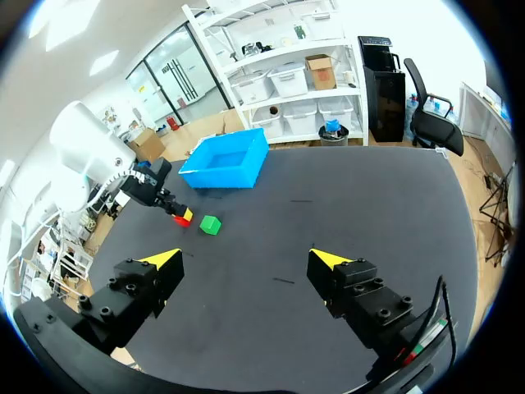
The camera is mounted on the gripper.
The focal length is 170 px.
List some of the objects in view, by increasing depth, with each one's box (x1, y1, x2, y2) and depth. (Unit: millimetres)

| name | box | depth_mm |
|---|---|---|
| green cube | [199, 215, 221, 236] | 351 |
| blue plastic bin | [179, 128, 269, 188] | 529 |
| cardboard box | [306, 54, 336, 90] | 935 |
| white storage bin | [268, 62, 308, 98] | 1083 |
| trash can | [318, 126, 349, 146] | 1206 |
| white storage bin | [231, 71, 274, 104] | 1243 |
| white storage bin | [318, 96, 354, 131] | 1251 |
| white metal shelf | [267, 117, 363, 144] | 1256 |
| white metal shelf | [240, 86, 361, 111] | 1270 |
| white storage bin | [283, 99, 317, 135] | 1353 |
| white storage bin | [252, 107, 284, 140] | 1517 |
| cardboard box | [128, 128, 165, 163] | 2971 |

